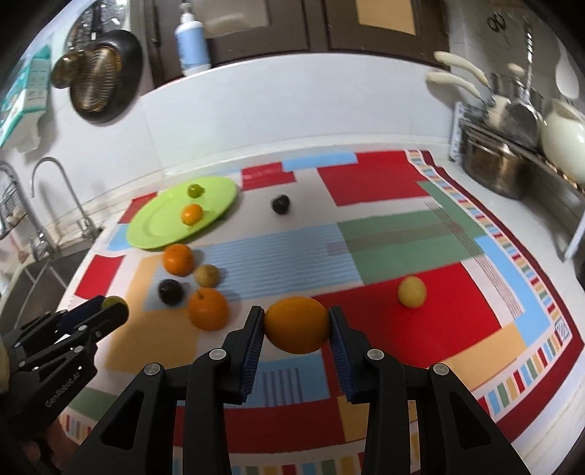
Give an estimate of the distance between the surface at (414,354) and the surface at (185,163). 53 centimetres
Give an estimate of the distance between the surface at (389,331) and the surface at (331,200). 23 centimetres
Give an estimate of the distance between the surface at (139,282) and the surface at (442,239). 41 centimetres
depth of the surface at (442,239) 25 centimetres
